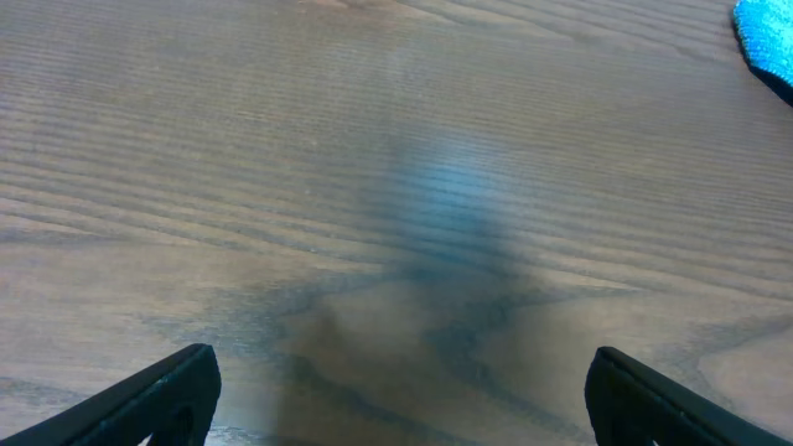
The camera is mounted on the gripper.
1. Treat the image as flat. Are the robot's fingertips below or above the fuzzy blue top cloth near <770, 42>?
below
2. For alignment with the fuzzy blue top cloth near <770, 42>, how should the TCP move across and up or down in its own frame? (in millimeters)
270 millimeters right; 63 millimeters up
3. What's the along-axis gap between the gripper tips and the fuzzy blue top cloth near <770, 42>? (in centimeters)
25.0 centimeters
